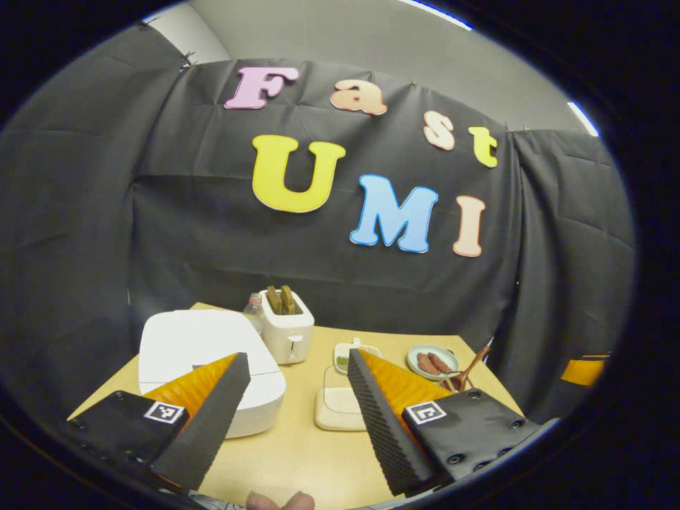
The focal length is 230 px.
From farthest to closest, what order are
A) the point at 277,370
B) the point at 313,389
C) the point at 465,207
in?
the point at 465,207 → the point at 313,389 → the point at 277,370

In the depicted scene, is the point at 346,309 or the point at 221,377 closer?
the point at 221,377

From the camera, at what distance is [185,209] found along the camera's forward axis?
0.741 m

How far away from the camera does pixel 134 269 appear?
703mm

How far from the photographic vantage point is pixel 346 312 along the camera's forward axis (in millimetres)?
964

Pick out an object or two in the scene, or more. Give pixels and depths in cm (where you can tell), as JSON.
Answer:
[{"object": "toaster", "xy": [287, 329], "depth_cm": 56.0}, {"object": "wooden spoon", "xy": [471, 364]}, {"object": "plate", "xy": [431, 362], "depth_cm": 67.3}, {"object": "white rice cooker", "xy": [200, 353], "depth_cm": 34.3}, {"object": "bottle", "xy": [253, 312], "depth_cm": 58.0}, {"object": "wooden table", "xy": [284, 452]}]

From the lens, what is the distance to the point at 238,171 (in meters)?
0.776

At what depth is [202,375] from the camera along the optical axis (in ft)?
0.303

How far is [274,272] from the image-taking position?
34.26 inches

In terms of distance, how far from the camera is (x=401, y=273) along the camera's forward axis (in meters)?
0.970

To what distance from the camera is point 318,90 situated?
2.554ft

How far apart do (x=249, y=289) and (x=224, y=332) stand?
440 millimetres

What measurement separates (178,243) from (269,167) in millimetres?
516

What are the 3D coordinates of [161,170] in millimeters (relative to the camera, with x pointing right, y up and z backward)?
(-741, 429, -680)

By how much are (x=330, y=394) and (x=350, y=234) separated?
657mm

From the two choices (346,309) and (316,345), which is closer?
(316,345)

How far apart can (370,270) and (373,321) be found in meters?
0.278

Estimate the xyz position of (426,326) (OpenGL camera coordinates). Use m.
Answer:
(0.455, -0.400, -1.043)
